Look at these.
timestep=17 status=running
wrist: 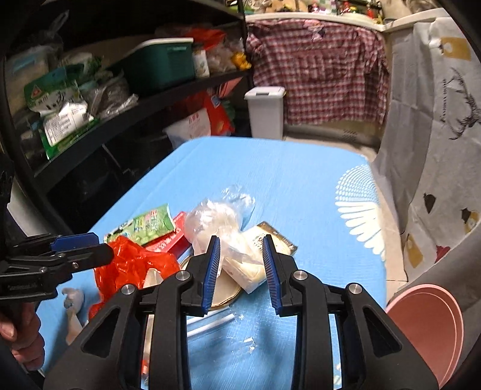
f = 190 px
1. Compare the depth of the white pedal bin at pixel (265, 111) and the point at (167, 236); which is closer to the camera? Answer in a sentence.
Between the white pedal bin at pixel (265, 111) and the point at (167, 236), the one more in the foreground is the point at (167, 236).
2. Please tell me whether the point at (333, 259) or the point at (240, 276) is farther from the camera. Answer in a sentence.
Of the two, the point at (333, 259) and the point at (240, 276), the farther is the point at (333, 259).
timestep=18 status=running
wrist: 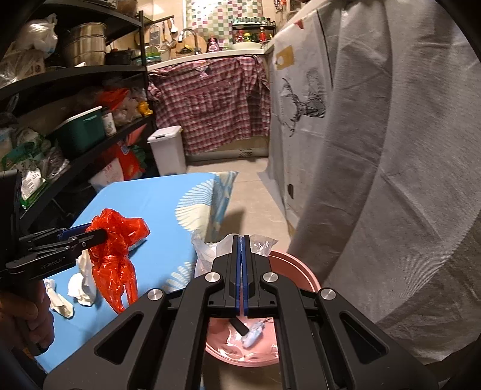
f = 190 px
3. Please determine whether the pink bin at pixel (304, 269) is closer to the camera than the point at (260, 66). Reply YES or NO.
YES.
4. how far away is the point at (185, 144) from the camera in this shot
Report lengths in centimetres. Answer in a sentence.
From the viewpoint of this photo, the point at (185, 144) is 126.0 cm away.
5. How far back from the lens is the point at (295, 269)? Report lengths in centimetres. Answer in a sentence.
The depth at the point at (295, 269) is 35.5 cm.
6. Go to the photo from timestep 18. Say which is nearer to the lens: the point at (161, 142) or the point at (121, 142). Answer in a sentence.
The nearer to the camera, of the point at (161, 142) and the point at (121, 142), is the point at (121, 142).
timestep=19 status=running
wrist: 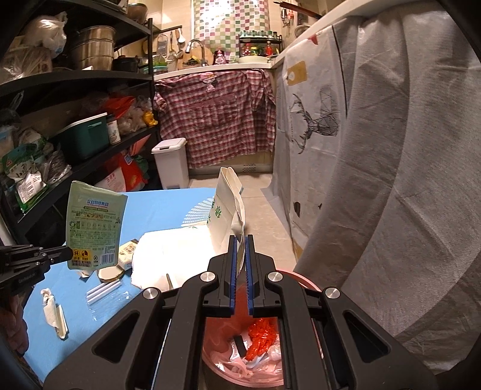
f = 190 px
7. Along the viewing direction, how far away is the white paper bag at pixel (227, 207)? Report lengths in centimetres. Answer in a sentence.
In camera coordinates, the white paper bag at pixel (227, 207) has a depth of 15.0 cm.
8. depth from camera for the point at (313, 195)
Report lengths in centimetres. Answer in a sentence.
From the lens, the point at (313, 195) is about 51.1 cm away.
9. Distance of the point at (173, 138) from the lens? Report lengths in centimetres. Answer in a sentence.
The point at (173, 138) appears at a camera distance of 121.4 cm.
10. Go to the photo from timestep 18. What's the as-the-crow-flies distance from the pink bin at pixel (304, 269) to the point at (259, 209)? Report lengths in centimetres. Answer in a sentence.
The direct distance between the pink bin at pixel (304, 269) and the point at (259, 209) works out to 59.6 cm.
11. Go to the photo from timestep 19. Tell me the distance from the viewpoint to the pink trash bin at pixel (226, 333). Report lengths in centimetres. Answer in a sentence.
From the lens, the pink trash bin at pixel (226, 333) is about 39.6 cm away.
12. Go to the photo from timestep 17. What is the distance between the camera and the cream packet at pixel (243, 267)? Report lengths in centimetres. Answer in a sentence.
The cream packet at pixel (243, 267) lies at roughly 16.3 cm from the camera.
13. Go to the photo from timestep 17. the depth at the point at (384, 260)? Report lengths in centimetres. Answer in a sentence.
From where the picture was taken, the point at (384, 260) is about 16.9 cm away.
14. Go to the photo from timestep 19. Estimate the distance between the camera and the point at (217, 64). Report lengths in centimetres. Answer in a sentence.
The camera is separated from the point at (217, 64) by 135.5 cm.
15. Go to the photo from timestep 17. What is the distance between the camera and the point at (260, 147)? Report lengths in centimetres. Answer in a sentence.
The point at (260, 147) is at a depth of 41.3 cm.
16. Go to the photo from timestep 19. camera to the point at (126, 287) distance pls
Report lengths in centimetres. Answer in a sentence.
The estimated depth of the point at (126, 287) from the camera is 28.1 cm.
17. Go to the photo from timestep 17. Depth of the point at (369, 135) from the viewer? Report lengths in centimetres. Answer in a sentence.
Measured from the camera, the point at (369, 135) is 94.1 cm away.
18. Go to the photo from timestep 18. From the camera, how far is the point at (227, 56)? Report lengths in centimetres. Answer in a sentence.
The point at (227, 56) is at a depth of 94.7 cm.
